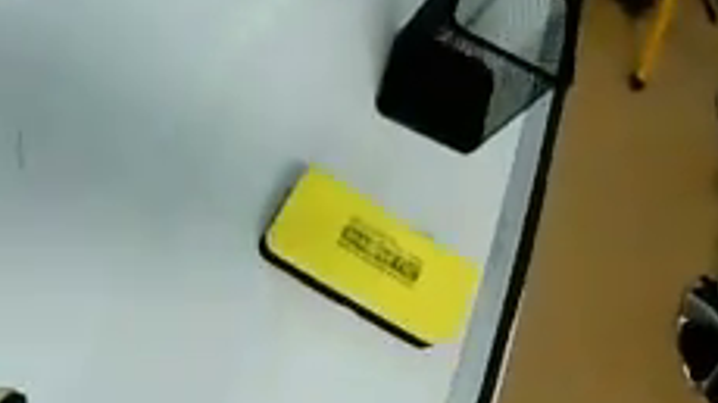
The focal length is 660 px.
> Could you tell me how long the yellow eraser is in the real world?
11 cm
